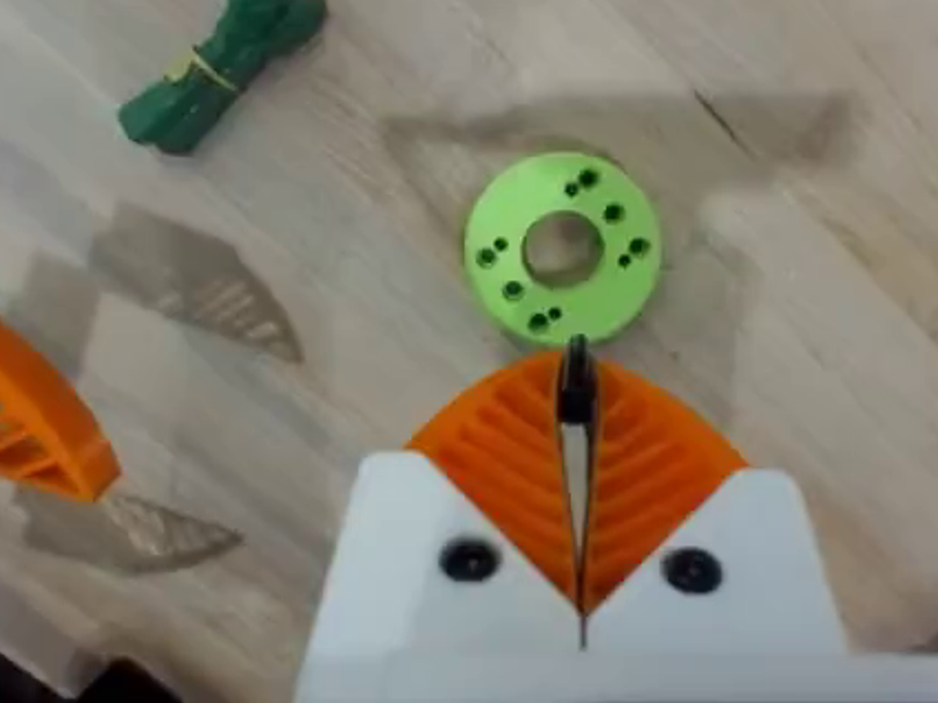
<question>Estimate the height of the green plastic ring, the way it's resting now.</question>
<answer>2.1cm.</answer>
